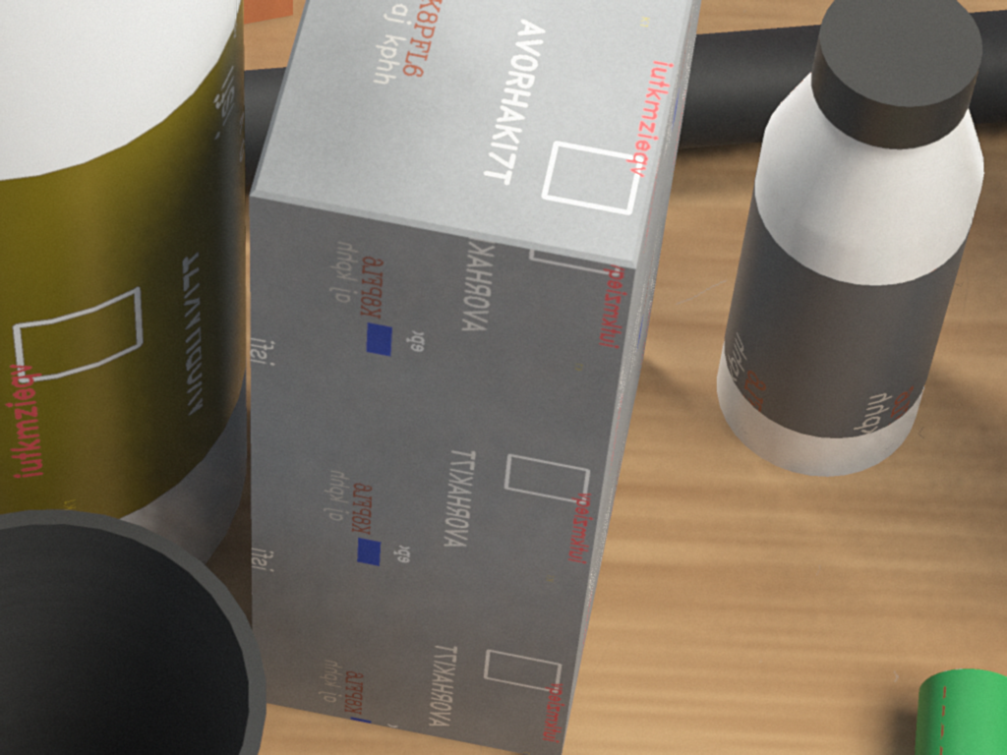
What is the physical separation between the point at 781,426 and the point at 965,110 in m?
0.096

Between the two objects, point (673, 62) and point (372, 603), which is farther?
point (372, 603)

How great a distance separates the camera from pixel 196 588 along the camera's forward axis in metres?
0.628

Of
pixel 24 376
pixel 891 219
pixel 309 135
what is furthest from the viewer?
pixel 891 219

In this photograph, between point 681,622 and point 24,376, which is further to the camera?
point 681,622

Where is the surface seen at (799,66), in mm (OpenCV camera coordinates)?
(64, -67, 763)

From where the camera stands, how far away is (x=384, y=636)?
66.7cm

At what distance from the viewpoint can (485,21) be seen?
578mm

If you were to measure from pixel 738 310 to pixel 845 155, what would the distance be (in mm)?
65

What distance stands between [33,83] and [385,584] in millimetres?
137

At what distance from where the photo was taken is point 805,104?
0.663 meters

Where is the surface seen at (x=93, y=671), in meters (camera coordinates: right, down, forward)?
(-0.077, 0.055, 0.662)

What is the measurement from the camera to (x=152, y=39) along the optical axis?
0.563 meters

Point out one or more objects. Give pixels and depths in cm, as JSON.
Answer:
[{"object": "bottle", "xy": [855, 238], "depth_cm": 66.6}]

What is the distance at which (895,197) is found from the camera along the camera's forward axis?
66.0 cm

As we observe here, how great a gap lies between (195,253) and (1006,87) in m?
0.223

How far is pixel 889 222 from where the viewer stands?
2.175 ft

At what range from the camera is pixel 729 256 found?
0.765 m
